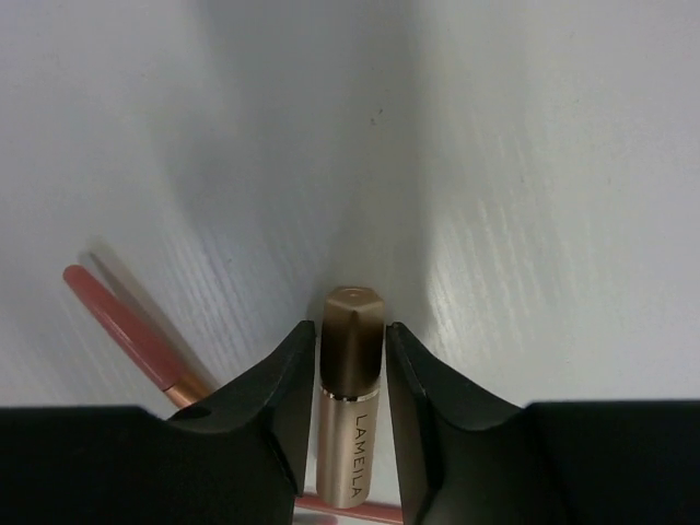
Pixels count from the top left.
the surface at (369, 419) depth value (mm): 145
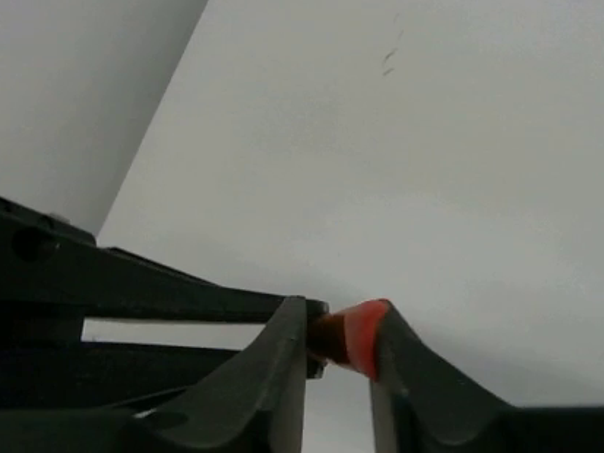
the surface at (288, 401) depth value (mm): 94
